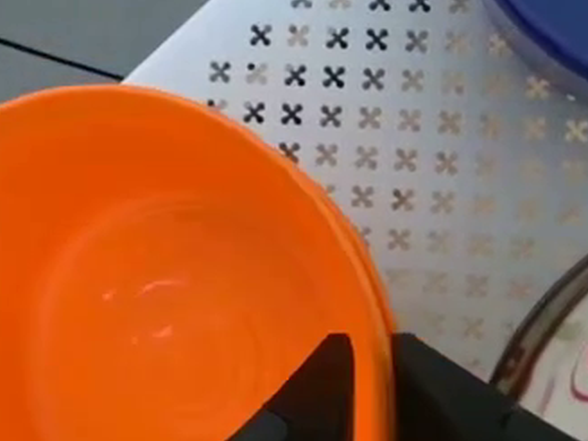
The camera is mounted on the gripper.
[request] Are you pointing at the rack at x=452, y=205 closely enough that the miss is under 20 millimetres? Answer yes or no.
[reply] No
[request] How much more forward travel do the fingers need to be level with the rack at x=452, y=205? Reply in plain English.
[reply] The along-axis distance from the fingertips to the rack at x=452, y=205 works out to 58 millimetres.
